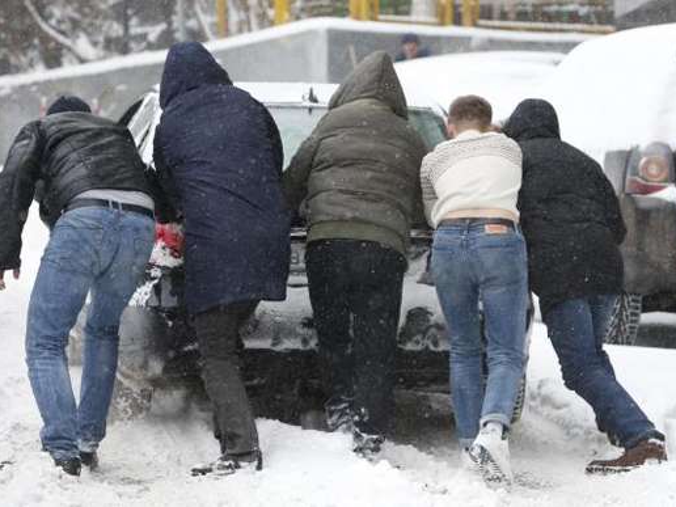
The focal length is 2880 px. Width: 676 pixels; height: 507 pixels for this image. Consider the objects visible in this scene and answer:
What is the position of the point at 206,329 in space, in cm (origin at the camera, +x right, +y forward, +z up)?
(-53, 1155, -30)

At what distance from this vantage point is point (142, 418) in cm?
1378

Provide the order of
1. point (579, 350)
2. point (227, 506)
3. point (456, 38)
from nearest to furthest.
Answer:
point (227, 506) < point (579, 350) < point (456, 38)

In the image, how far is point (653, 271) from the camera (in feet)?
55.8

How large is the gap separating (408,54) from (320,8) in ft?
34.6

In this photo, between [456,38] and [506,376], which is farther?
[456,38]

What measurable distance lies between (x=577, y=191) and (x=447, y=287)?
2.77 feet

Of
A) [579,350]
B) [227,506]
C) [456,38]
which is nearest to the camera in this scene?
[227,506]

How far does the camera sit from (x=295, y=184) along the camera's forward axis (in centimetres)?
1238

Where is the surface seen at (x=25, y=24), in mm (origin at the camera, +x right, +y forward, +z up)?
(-7434, 68652, 5455)

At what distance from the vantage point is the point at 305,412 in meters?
14.3

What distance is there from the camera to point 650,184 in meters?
17.0

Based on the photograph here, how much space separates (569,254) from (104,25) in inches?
2369

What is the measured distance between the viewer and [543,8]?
48644mm

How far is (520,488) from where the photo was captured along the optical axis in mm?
11427

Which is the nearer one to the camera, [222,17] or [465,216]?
[465,216]

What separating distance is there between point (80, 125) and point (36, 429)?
1.67 meters

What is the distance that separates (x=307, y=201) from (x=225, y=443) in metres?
1.38

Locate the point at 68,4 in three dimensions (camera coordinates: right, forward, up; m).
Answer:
(-6.56, 70.34, 6.07)

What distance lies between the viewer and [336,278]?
12.0 meters

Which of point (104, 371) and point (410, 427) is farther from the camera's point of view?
point (410, 427)

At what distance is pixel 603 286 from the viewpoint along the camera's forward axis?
12.2m

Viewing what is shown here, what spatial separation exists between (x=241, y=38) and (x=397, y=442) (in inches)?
1248
